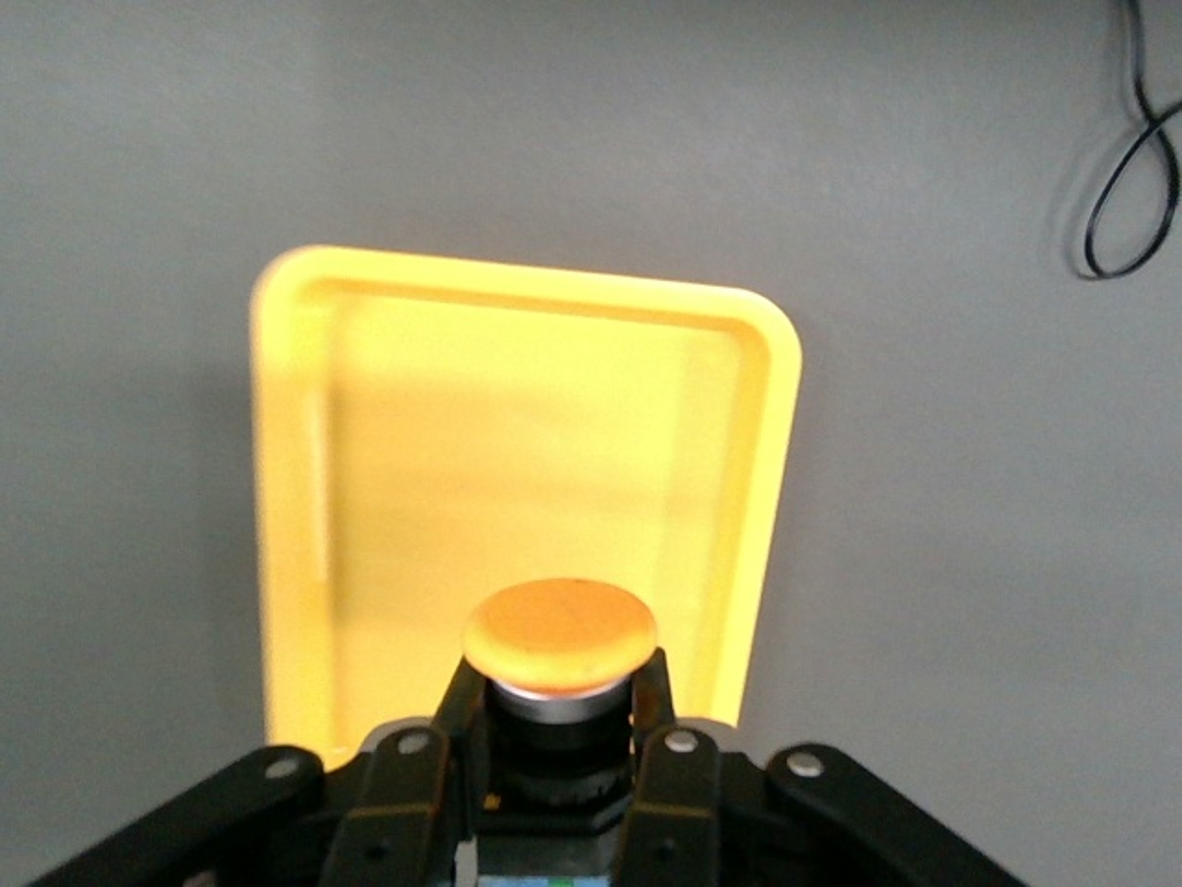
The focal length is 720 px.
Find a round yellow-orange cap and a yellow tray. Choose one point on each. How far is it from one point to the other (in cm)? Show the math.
Round yellow-orange cap: at (547, 636), depth: about 14.0 cm
Yellow tray: at (477, 425), depth: about 38.6 cm
Offset in the image plane: about 7.3 cm
Depth offset = 38.6 - 14.0 = 24.6 cm
Distance = sqrt(offset in the image plane^2 + depth offset^2) = sqrt(7.3^2 + 24.6^2) = 25.7 cm
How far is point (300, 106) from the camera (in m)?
0.345
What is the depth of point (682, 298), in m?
0.345
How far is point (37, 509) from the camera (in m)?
0.404
